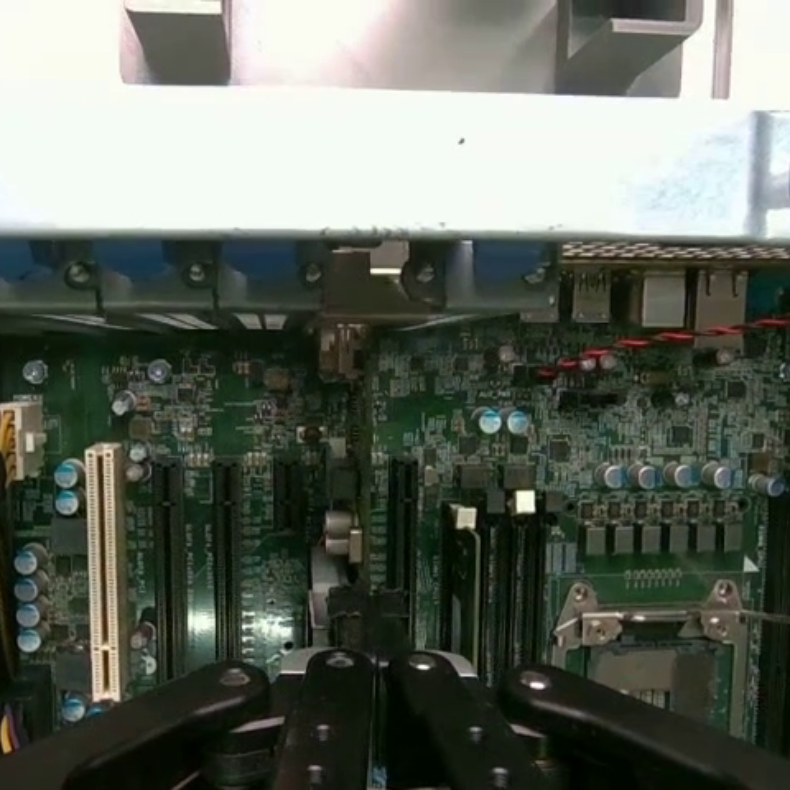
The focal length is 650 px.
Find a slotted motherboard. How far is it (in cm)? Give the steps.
Position in the image: (534, 509)
Endpoints: (15, 528), (767, 528)
Span in pixels = 767 - 15 = 752 px
Actual span ≈ 27.3 cm
Distance = focal length × actual span / span in pixels = 650 × 27.3 / 752 = 23.6 cm
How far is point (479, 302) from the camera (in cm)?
11.8
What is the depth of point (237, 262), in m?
0.105
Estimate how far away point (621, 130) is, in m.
0.076
